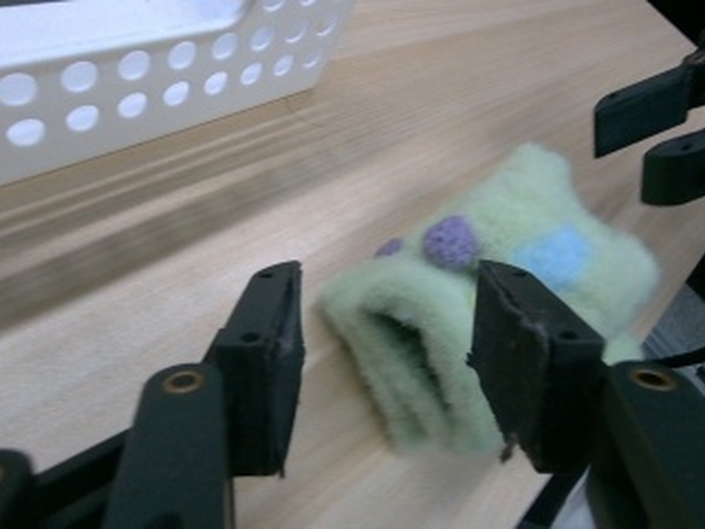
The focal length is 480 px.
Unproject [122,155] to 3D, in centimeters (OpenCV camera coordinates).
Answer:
(-7.6, -3.6, 15.8)

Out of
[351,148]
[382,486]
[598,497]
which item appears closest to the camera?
[598,497]

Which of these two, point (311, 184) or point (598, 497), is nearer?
point (598, 497)

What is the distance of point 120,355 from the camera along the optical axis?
0.128m

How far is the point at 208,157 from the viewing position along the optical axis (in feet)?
0.563

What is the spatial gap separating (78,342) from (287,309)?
7.2 centimetres

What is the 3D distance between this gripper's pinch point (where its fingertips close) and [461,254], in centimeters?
4.1

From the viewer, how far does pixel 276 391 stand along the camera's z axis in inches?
3.01

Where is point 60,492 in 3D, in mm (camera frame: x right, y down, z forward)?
(-38, 30, 62)

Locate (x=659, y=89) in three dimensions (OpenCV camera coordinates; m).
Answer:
(0.118, -0.067, 0.182)

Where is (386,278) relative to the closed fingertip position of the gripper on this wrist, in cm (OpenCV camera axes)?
(0.1, -0.3, 2.9)

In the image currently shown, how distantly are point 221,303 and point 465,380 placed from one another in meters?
0.075

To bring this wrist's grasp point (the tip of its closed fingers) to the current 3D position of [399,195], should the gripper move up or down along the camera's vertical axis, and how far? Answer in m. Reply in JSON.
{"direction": "up", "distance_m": 0.037}

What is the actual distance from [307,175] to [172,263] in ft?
0.211

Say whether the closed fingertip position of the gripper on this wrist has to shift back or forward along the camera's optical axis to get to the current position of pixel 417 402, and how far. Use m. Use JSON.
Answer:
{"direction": "forward", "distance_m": 0.031}

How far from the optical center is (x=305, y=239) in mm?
171

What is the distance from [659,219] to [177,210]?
26.4 centimetres

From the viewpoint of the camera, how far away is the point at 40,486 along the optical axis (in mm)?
60

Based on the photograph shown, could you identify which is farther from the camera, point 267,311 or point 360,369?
point 360,369

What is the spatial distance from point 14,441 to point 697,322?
157.4 centimetres

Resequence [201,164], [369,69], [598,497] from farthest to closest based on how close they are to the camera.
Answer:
1. [369,69]
2. [201,164]
3. [598,497]

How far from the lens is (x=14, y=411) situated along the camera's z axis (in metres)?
0.113

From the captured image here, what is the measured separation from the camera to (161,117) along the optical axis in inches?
6.16

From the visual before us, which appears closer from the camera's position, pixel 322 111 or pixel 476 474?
pixel 476 474

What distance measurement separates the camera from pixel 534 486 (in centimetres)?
15.8

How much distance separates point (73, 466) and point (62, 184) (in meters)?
0.109

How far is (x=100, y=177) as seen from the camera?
0.151m
